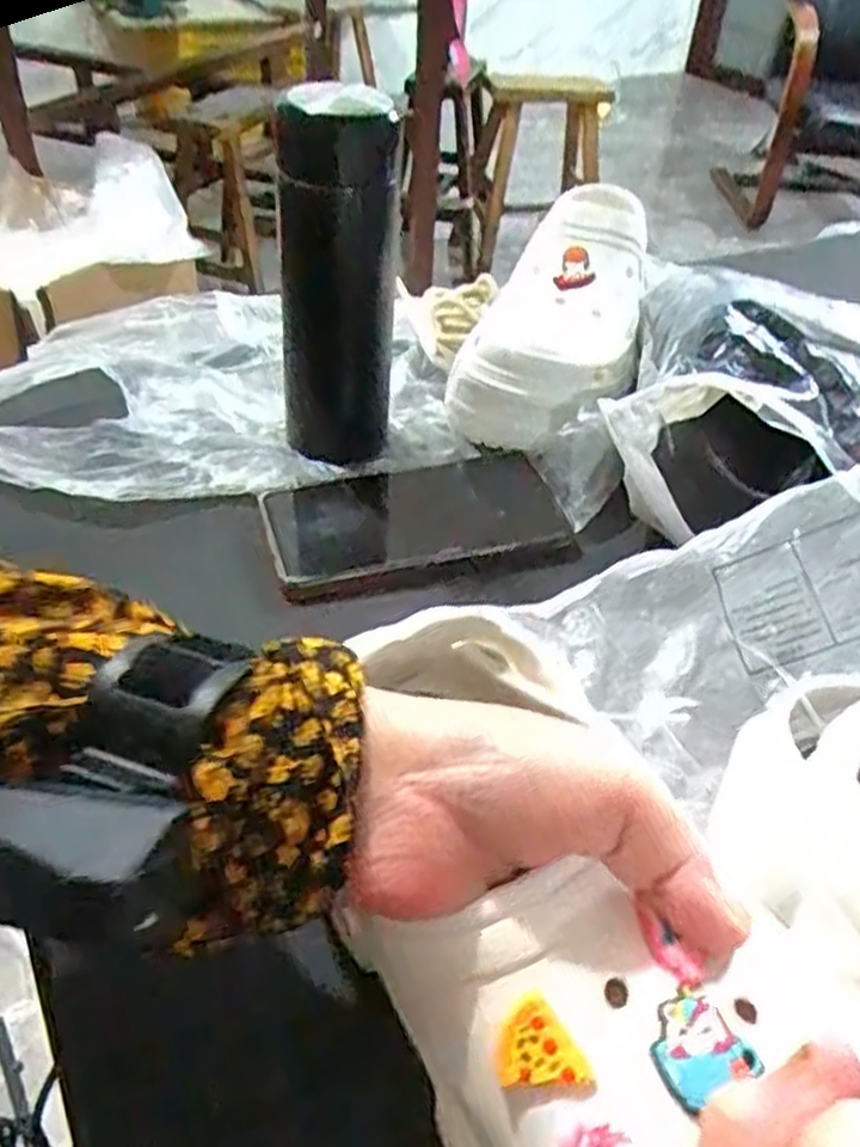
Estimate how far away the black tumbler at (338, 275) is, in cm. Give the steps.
Opposite edges: (338, 82), (338, 465)
Actual span ≈ 20.7 cm
Span in pixels = 465 − 82 = 383 px
Focal length ≈ 900 px
Depth = focal length × actual span / span in pixels = 900 × 20.7 / 383 = 48.6 cm
